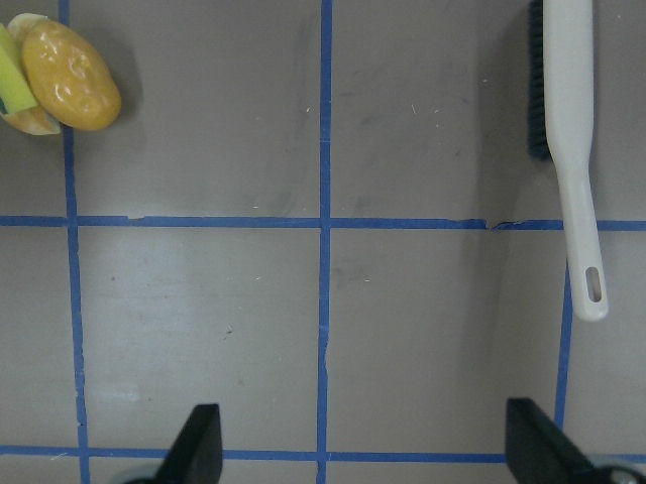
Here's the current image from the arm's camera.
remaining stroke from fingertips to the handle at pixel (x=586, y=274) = 0.219 metres
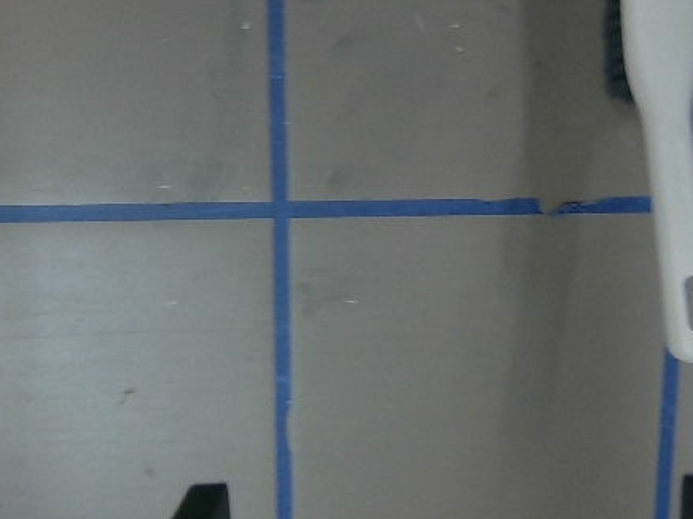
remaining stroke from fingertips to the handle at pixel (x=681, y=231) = 0.216 metres
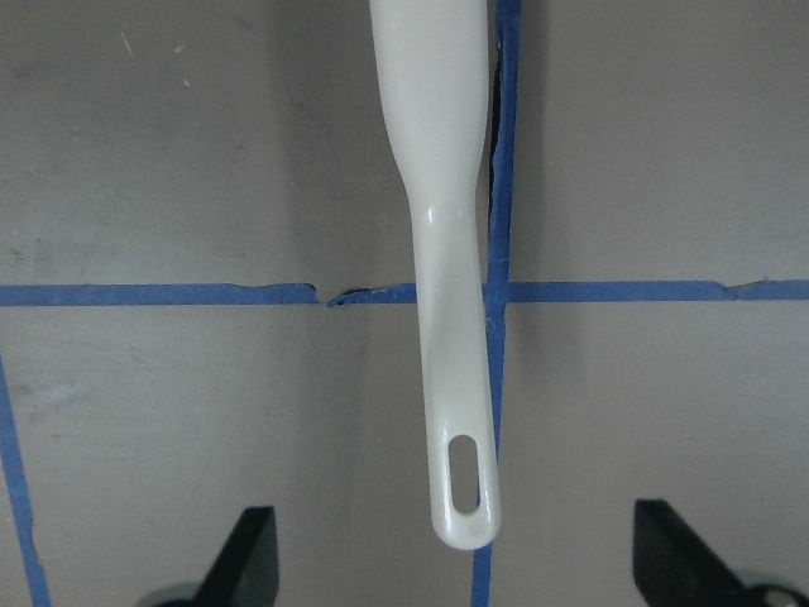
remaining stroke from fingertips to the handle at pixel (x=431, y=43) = 0.047 metres
